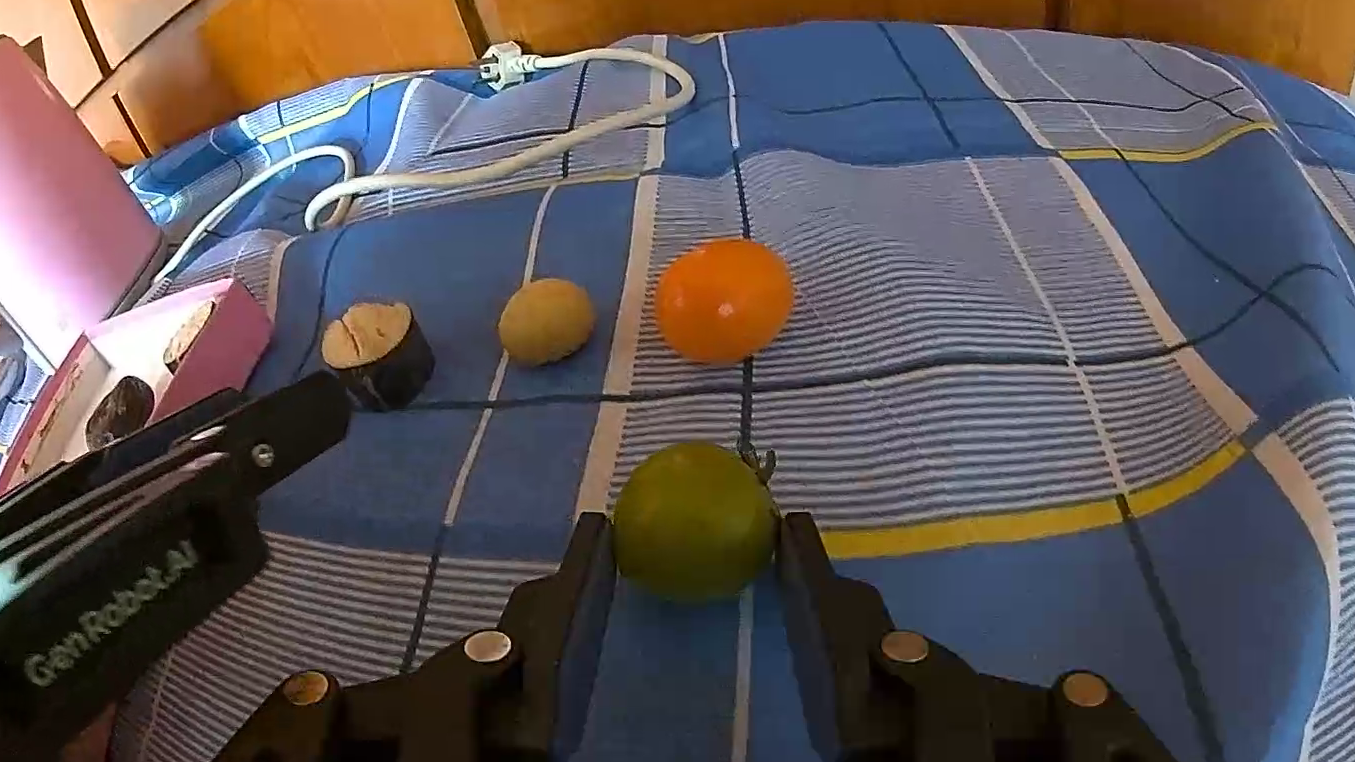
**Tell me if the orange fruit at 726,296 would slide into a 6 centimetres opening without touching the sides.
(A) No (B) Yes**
B

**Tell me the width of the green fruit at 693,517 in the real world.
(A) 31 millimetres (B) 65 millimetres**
A

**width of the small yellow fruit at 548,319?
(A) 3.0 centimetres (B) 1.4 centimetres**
A

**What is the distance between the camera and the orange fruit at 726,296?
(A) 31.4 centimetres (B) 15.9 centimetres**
B

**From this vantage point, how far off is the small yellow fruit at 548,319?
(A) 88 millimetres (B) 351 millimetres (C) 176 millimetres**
C

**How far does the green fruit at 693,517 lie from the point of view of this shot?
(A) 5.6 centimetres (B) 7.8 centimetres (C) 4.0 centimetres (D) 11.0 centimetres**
D

